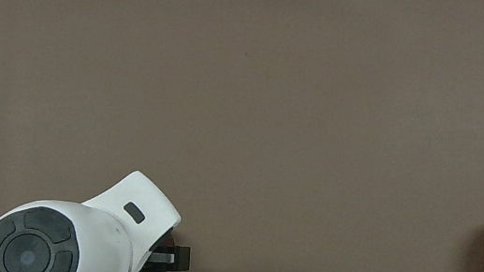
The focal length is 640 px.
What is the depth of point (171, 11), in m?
0.915
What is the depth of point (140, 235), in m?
0.594
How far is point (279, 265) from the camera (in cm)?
86.3
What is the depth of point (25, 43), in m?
0.899
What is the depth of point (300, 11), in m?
0.914
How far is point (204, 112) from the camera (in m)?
0.892
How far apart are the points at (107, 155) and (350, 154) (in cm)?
33.6
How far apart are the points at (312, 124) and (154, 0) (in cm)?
28.7
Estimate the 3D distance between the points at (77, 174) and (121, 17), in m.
0.232
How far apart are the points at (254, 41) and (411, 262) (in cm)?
37.4
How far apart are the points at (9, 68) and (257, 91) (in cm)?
34.7
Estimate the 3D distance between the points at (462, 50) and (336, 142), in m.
0.223
